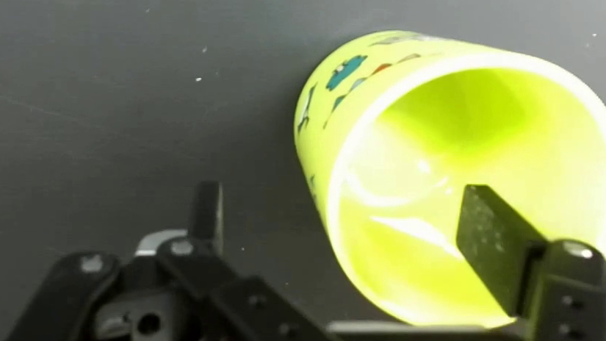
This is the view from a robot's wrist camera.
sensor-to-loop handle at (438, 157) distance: 25.6 centimeters.
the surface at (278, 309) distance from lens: 9.3 centimeters.
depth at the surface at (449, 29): 24.5 centimeters.
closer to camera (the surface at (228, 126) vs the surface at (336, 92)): The surface at (336, 92).
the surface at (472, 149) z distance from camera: 24.4 centimeters.
